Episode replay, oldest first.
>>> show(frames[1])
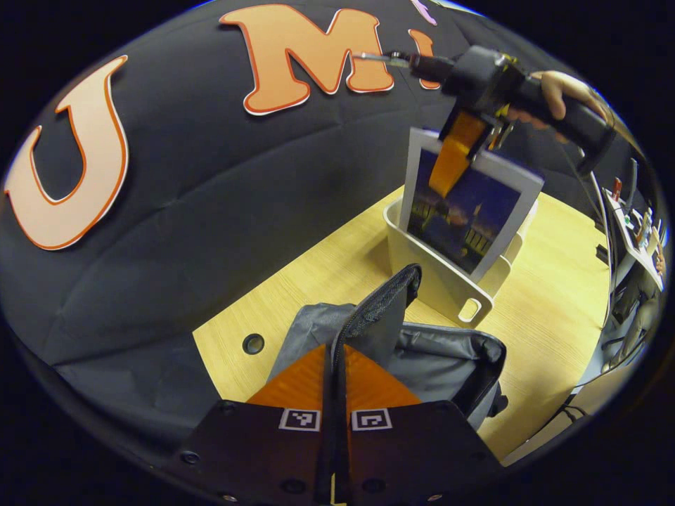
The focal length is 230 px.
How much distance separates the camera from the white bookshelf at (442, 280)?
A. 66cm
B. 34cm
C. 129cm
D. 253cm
B
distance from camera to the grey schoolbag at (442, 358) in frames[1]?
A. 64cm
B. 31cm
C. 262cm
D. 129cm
B
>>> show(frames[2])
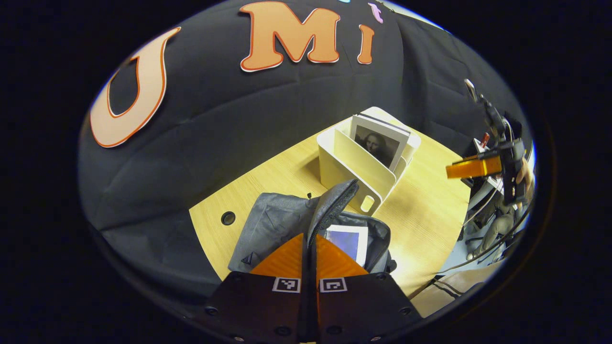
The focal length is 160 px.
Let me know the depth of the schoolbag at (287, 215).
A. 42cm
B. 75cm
A
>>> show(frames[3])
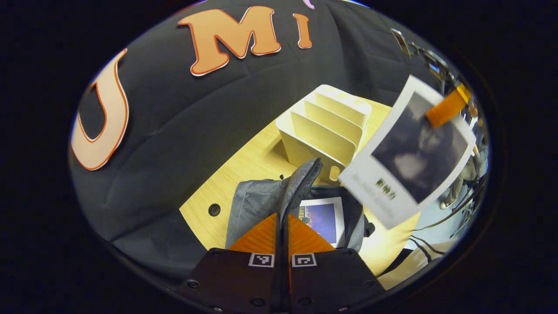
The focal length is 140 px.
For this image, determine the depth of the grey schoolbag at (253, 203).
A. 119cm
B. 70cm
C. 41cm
C
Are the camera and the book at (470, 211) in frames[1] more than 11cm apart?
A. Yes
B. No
A
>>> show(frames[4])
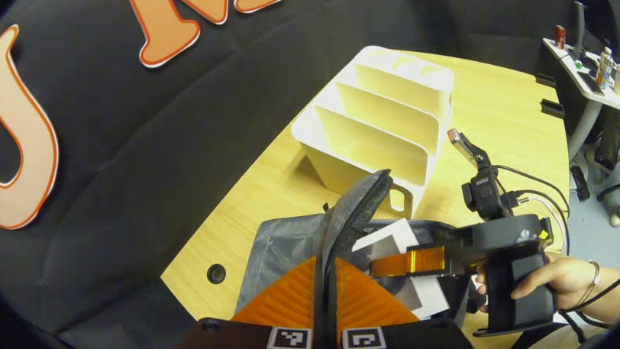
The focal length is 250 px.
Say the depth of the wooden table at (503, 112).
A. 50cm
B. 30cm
A
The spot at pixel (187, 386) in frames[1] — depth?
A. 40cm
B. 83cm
A
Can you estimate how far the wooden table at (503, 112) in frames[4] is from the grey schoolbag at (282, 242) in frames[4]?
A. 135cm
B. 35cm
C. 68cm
C
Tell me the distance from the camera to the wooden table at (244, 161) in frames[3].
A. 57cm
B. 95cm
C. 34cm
A
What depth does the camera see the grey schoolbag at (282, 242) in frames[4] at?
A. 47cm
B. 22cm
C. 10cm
A
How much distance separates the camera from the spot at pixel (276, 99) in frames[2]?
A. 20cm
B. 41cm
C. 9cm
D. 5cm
B
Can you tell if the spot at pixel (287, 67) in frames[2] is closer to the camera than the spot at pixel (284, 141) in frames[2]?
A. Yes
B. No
A
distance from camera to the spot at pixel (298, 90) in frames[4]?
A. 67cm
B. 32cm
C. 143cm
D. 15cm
A
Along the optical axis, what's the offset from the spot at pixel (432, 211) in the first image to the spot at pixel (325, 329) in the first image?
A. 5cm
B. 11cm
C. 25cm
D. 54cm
B
